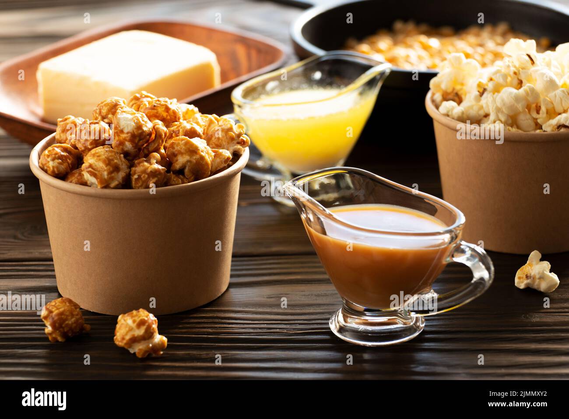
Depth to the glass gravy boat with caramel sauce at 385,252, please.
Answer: 52.7cm
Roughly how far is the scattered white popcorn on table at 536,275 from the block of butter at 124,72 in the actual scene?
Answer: 32.1cm
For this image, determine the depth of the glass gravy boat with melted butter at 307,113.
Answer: 69.2cm
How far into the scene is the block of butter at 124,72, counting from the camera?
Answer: 76.3cm
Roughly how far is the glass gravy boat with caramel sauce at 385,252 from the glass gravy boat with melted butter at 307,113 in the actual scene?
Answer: 18.5cm
